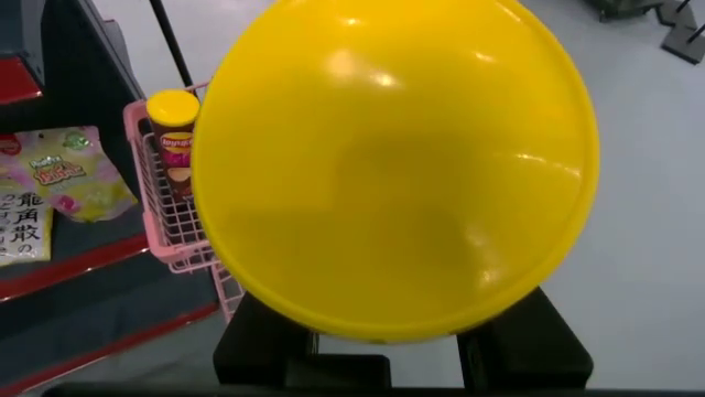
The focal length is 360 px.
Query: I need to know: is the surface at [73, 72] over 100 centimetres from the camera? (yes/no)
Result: No.
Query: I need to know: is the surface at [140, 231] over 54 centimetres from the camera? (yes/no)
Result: Yes.
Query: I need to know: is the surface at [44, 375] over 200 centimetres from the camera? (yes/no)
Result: No.
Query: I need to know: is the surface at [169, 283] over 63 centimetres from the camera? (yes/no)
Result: Yes.
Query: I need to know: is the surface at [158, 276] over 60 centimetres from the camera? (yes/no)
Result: Yes.
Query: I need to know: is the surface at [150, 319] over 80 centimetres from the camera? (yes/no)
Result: Yes.
